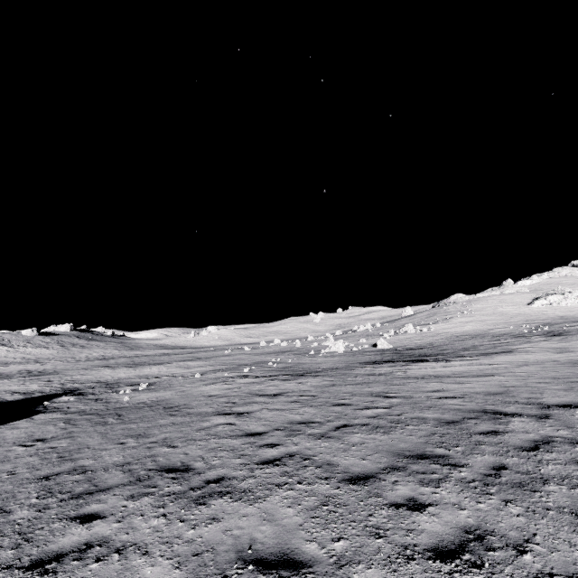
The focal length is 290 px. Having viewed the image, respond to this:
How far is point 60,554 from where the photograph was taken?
4.47 m

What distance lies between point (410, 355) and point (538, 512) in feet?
75.2

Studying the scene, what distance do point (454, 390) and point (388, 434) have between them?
5.88m

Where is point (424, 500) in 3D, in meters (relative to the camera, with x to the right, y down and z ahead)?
(2.29, 3.58, 4.88)

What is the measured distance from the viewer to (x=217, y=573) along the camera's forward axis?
3809 millimetres

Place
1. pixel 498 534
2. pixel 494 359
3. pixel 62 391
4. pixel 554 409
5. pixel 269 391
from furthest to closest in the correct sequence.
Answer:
pixel 62 391
pixel 494 359
pixel 269 391
pixel 554 409
pixel 498 534

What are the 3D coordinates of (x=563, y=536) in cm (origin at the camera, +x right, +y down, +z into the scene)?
(367, 330, 387)

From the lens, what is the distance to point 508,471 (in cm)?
551

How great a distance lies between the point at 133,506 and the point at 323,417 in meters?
6.05

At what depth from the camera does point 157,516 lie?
520 centimetres

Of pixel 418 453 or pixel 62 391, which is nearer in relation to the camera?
pixel 418 453

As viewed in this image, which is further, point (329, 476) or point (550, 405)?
point (550, 405)

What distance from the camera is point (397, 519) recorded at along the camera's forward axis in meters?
4.48

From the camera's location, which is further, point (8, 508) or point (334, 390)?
point (334, 390)

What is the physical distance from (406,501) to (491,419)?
5.16 m

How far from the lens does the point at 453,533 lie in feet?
13.4

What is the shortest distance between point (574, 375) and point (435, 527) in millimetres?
13628

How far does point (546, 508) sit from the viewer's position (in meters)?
4.41

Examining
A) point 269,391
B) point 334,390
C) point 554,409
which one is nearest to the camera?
point 554,409

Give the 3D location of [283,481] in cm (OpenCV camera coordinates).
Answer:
(-12, 395, 593)

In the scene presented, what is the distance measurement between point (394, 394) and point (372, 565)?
9.32 m

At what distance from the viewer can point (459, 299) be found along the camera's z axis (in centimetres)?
7606

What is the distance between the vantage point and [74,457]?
28.5 ft
